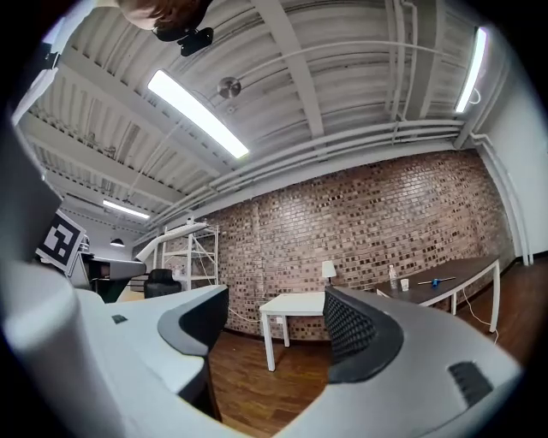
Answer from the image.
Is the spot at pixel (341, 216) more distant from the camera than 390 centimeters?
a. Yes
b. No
b.
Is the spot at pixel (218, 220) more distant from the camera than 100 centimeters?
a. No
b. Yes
b.
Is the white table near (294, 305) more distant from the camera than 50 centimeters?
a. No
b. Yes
b.
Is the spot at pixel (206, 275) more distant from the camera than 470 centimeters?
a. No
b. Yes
a.
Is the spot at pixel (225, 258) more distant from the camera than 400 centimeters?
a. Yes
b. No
b.
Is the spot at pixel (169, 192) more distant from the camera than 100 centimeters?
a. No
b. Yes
b.
